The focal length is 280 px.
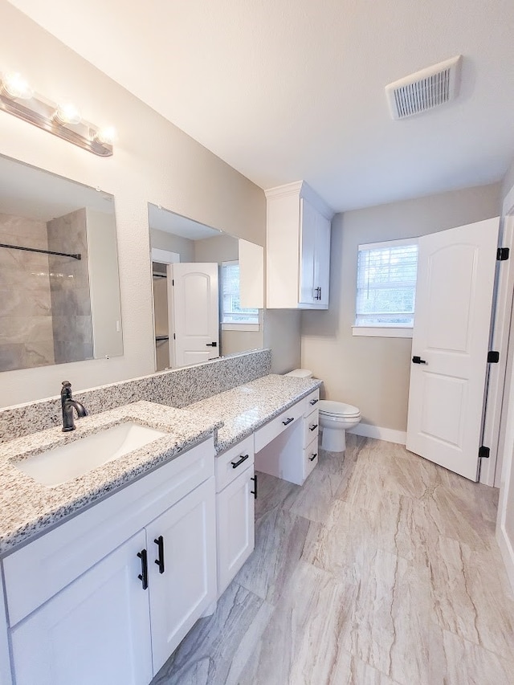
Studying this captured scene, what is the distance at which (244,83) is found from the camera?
4.29ft

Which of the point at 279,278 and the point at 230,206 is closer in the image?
the point at 230,206

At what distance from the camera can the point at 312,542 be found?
5.47ft

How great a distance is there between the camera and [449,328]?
232 centimetres

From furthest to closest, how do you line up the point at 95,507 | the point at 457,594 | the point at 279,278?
the point at 279,278 → the point at 457,594 → the point at 95,507

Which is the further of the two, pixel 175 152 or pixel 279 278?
pixel 279 278

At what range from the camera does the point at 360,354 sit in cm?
298

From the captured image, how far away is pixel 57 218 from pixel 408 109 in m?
1.75

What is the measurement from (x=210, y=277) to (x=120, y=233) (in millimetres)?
663

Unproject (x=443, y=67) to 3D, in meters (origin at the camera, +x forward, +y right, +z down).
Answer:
(1.20, 0.79, -1.16)

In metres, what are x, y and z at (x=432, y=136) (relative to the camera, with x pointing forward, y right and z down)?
(1.67, 1.04, -1.22)

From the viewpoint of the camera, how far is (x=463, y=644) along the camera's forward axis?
116 cm

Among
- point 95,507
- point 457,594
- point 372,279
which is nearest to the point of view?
point 95,507

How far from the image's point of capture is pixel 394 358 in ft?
9.23

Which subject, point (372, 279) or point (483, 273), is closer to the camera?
point (483, 273)

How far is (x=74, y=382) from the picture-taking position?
1219 millimetres

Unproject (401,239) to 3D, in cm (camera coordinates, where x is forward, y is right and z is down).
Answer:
(269, 137, -97)

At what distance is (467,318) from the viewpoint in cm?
221

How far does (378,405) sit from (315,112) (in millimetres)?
2542

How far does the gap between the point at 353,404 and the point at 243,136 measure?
259 cm

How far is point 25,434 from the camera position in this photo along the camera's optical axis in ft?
3.43

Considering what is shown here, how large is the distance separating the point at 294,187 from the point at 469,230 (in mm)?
1386

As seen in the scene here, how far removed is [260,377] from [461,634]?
1759 mm
